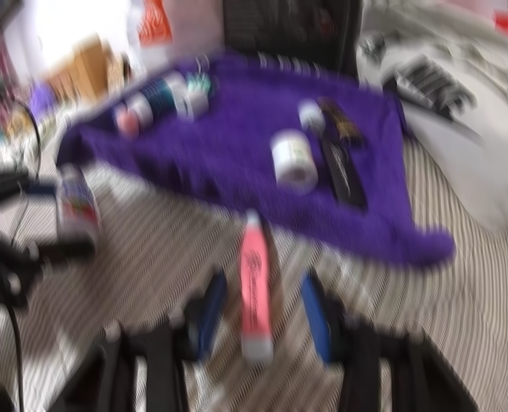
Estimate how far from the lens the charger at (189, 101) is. 21.3 centimeters
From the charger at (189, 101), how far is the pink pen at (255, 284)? 20.0 centimeters
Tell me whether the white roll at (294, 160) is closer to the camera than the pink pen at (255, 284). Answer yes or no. No
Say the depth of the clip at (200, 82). 25.5 centimeters
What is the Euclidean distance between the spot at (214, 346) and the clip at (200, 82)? 29.2 centimeters
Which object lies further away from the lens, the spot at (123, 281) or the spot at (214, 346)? The spot at (123, 281)
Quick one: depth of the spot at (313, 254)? 13.2 centimeters
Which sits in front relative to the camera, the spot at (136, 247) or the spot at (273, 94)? The spot at (136, 247)
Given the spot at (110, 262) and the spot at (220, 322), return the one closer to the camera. The spot at (220, 322)
